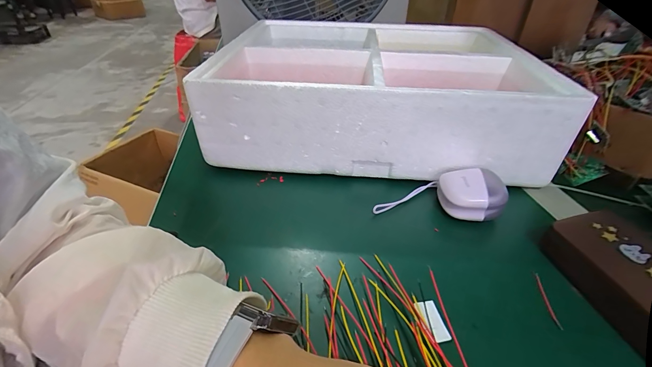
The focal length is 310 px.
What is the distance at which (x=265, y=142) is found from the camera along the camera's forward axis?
339 mm

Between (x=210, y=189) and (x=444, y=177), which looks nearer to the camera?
(x=444, y=177)

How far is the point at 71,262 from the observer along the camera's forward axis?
19.0 centimetres

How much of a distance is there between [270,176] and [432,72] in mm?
263

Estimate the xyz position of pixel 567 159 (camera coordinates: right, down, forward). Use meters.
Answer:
(0.302, -0.030, 0.391)

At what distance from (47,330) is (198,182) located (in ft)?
0.66

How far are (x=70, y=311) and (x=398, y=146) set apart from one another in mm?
291

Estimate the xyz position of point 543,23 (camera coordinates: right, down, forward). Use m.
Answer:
(0.474, -0.350, 0.683)

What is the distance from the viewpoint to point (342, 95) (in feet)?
0.99

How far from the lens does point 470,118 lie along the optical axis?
30.5cm

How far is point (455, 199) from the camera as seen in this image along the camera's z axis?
29.9 centimetres

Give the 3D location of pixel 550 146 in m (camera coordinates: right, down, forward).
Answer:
(0.224, -0.036, 0.312)

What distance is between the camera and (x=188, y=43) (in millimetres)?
1874

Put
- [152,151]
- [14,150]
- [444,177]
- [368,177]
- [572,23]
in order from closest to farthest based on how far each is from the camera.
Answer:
[14,150] → [444,177] → [368,177] → [572,23] → [152,151]

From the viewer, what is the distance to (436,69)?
42.5 centimetres

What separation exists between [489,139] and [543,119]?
0.05 meters

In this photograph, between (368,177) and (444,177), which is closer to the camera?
(444,177)

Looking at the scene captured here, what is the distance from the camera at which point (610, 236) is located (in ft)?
0.80

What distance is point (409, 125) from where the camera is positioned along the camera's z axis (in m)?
0.31

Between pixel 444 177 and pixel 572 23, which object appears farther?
pixel 572 23

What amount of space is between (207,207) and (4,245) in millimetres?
192

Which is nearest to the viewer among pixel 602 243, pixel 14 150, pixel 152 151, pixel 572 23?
pixel 14 150

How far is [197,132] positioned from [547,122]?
0.35 metres
